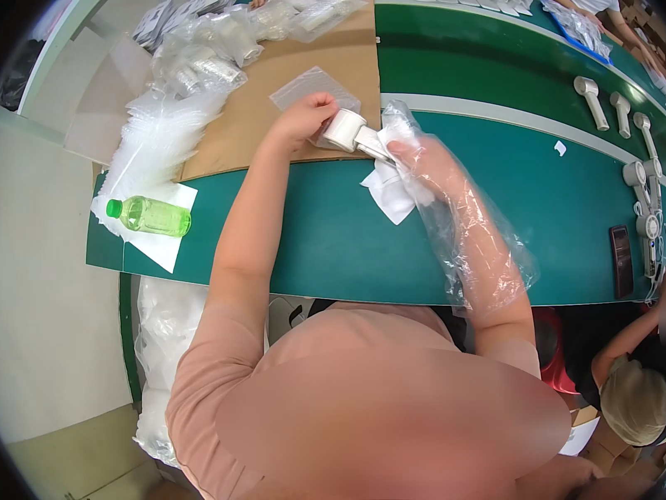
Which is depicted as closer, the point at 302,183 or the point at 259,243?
the point at 259,243

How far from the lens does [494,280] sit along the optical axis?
0.948 ft

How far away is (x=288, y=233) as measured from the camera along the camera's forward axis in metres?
0.462

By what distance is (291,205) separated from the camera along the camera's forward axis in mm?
463

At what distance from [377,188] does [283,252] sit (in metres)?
0.201

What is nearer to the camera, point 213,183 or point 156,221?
point 156,221

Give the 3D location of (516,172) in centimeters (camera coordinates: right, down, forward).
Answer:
(32.7, -14.5, 36.0)

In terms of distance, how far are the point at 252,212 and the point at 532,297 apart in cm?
47.4

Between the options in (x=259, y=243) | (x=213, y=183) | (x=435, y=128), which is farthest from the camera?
(x=213, y=183)

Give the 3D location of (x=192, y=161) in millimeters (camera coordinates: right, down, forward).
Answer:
(-321, -202, 493)

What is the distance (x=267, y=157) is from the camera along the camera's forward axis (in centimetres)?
33.7

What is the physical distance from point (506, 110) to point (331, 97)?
0.339 metres

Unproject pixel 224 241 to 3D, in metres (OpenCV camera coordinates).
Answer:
(-0.156, -0.013, 0.343)

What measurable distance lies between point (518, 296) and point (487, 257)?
0.078 meters

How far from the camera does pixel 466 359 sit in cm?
24.5

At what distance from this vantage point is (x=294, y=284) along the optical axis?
1.424ft

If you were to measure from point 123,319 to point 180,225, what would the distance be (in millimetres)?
1548

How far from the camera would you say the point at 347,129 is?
35.7 cm

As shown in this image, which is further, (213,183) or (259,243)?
(213,183)

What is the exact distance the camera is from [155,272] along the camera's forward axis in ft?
1.714

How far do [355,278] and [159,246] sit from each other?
0.464m

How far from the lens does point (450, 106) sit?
14.96 inches

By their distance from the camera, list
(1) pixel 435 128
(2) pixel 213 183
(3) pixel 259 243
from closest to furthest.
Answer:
(3) pixel 259 243, (1) pixel 435 128, (2) pixel 213 183
